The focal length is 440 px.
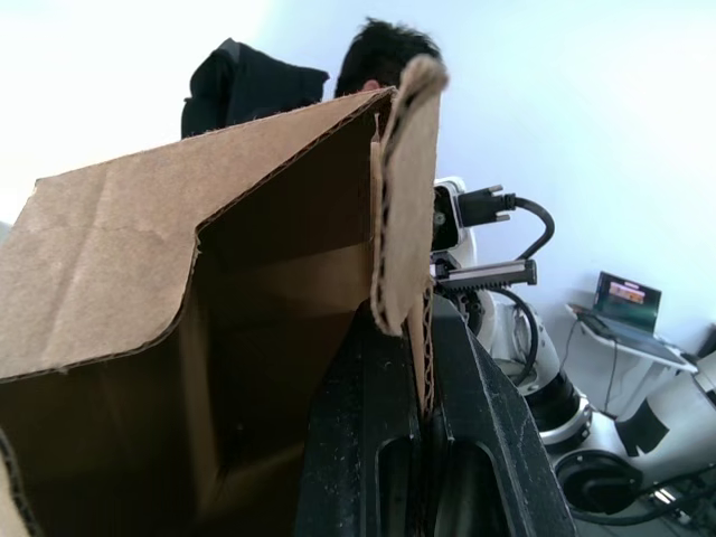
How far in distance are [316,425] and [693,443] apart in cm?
40.5

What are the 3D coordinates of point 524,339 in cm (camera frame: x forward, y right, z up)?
(33.4, 12.7, -5.5)

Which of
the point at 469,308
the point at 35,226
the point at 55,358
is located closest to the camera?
the point at 55,358

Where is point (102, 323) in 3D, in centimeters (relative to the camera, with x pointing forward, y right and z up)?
(6.3, -3.6, -0.8)

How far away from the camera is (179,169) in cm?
7.9

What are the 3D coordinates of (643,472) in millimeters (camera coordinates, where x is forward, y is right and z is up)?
(363, 240, -172)

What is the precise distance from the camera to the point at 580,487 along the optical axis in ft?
1.26

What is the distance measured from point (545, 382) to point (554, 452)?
0.245 ft

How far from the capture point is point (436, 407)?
64 millimetres

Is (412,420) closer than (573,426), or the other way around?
(412,420)

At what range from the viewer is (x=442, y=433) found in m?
0.06

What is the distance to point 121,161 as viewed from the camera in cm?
8.8

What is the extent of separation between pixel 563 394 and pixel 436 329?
354mm

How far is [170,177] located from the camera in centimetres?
7.9

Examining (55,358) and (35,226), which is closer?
(55,358)

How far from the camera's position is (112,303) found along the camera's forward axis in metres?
0.07

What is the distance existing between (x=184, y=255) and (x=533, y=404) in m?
0.37

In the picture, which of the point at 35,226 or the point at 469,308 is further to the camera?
the point at 469,308

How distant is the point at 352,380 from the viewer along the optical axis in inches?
2.64

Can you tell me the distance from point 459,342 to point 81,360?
0.182 feet

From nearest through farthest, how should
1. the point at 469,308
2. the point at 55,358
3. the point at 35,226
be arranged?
the point at 55,358
the point at 35,226
the point at 469,308

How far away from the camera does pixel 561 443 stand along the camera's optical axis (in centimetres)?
38.0
